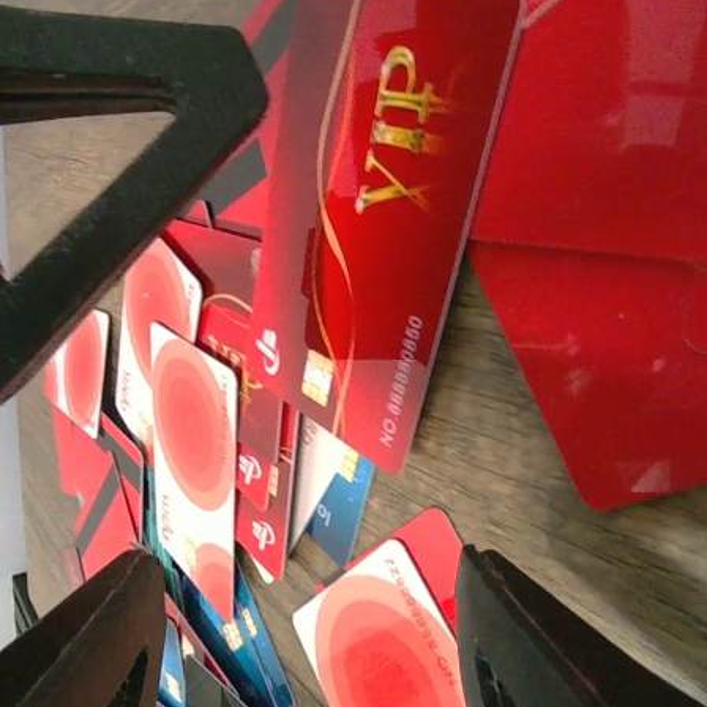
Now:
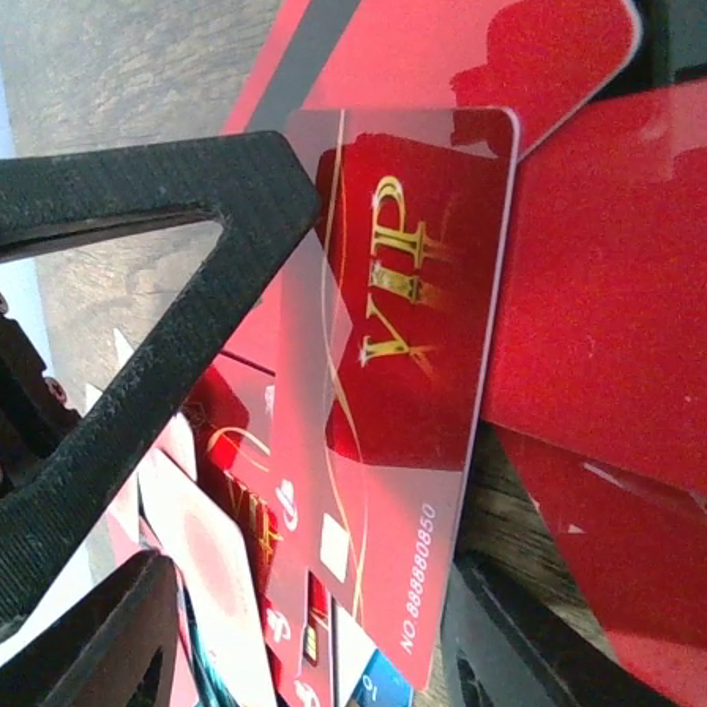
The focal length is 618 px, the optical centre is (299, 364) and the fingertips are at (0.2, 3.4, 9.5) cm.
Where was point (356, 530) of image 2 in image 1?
[342, 355]
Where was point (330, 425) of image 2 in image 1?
[321, 270]
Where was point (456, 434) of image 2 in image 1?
[447, 256]
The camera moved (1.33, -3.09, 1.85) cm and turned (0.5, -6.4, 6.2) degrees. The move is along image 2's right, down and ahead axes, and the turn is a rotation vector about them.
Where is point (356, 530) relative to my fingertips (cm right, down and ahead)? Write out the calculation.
Match in image 1: (342, 355)
Lens distortion: small
Corrected for the turn = (342, 355) rotated by (-0.5, 6.4, -6.2) degrees = (411, 352)
Shift in y = 352 - 530 = -178 px
Pixels from centre = 352 - 364 = -12 px
Depth = (focal length * move down - pixels from centre * move ahead) / shift = (618 * (-3.09) - (-12) * 1.85) / (-178) = (-1909.62 - (-22.2)) / (-178) = -1887.42 / (-178) = 10.6 cm
Right of the camera = (x - centre x) * depth / focal length = (356 - 299) * 10.6 / 618 = 1.0 cm
Down from the camera = (y - centre y) * depth / focal length = (530 - 364) * 10.6 / 618 = 2.8 cm
Offset = (right, down, depth) - fingertips = (1.0, 2.8, 10.6) - (0.2, 3.4, 9.5) = (0.8, -0.6, 1.1) cm
Would closing now pinch that exact spot? maybe
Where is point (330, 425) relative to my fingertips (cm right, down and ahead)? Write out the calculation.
Match in image 1: (321, 270)
Lens distortion: small
Corrected for the turn = (321, 270) rotated by (-0.5, 6.4, -6.2) degrees = (380, 269)
Shift in y = 269 - 425 = -156 px
Pixels from centre = 269 - 364 = -95 px
Depth = (focal length * move down - pixels from centre * move ahead) / shift = (618 * (-3.09) - (-95) * 1.85) / (-156) = (-1909.62 - (-175.75)) / (-156) = -1733.87 / (-156) = 11.1 cm
Right of the camera = (x - centre x) * depth / focal length = (330 - 299) * 11.1 / 618 = 0.6 cm
Down from the camera = (y - centre y) * depth / focal length = (425 - 364) * 11.1 / 618 = 1.1 cm
Offset = (right, down, depth) - fingertips = (0.6, 1.1, 11.1) - (0.2, 3.4, 9.5) = (0.4, -2.3, 1.6) cm
Would closing now pinch that exact spot? no
